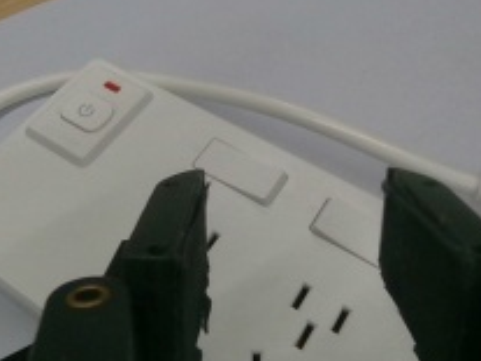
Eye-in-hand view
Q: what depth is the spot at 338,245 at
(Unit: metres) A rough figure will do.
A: 0.15 metres
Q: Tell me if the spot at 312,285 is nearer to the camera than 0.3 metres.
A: Yes
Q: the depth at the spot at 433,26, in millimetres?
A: 241 millimetres
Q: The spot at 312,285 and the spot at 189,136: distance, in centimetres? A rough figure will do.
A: 7 centimetres
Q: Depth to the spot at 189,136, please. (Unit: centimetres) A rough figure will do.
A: 17 centimetres
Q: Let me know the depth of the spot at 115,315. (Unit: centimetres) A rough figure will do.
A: 7 centimetres
